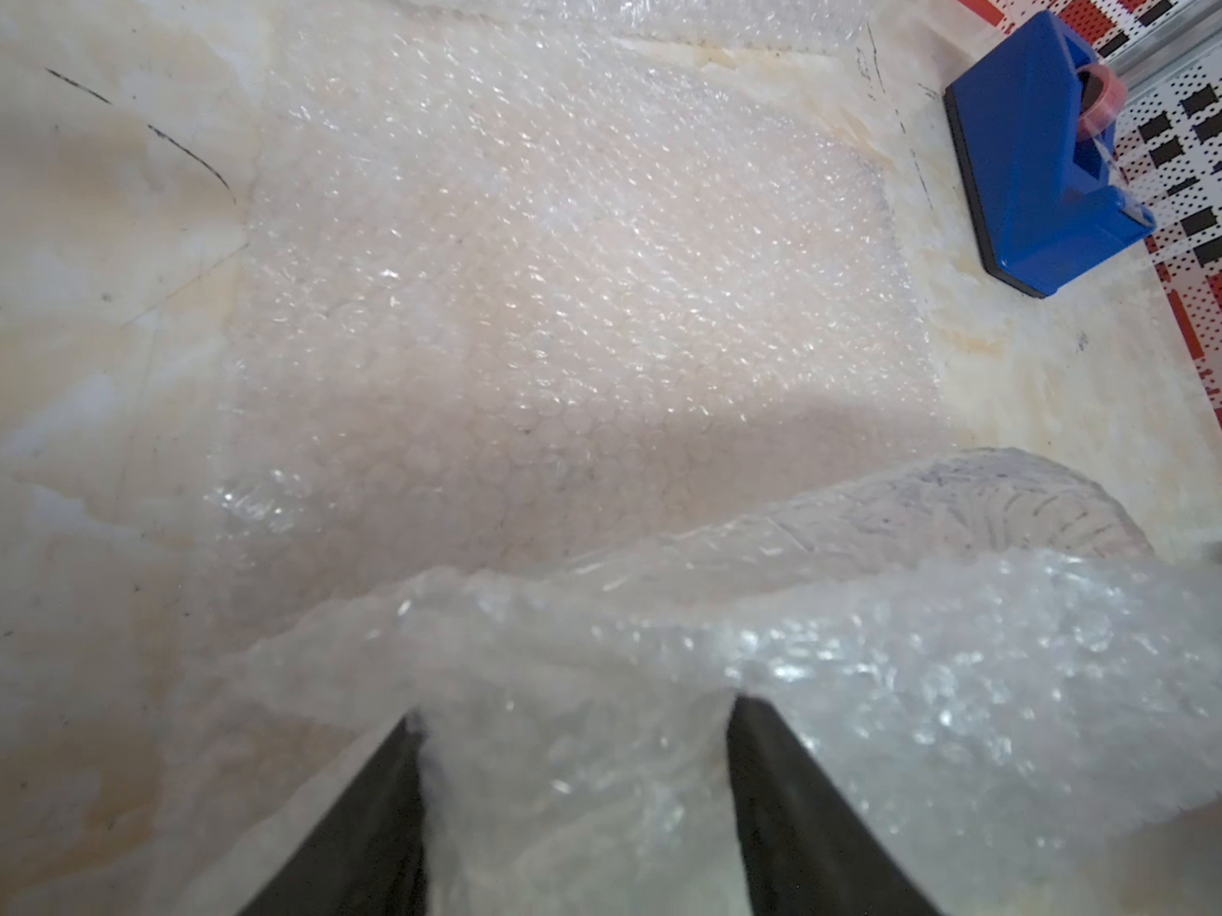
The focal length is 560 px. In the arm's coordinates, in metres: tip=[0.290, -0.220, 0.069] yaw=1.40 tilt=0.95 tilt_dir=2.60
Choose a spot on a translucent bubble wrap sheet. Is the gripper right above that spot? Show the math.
Translucent bubble wrap sheet: at (556, 270)
Spot straight below the gripper: (480, 707)
Error right in the image ≈ 0.016 m
Error up in the image ≈ 0.127 m
Image right, in the arm's axes = (cos(yaw), sin(yaw)) = (cos(1.40), sin(1.40)) = (0.170, 0.985)
Image up, in the arm's axes = (-sin(yaw), cos(yaw)) = (-0.985, 0.170)
Move = error right · image right + error up · image up = 0.016 · (0.170, 0.985) + 0.127 · (-0.985, 0.170) = (-0.122, 0.037) m
Goal = tip + move = (0.290, -0.220) + (-0.122, 0.037) = (0.168, -0.183) m
Distance to move = √((-0.122)² + 0.037²) = 0.127 m
Lined up (within 0.02 m)? 0.127 ≥ 0.02, so no
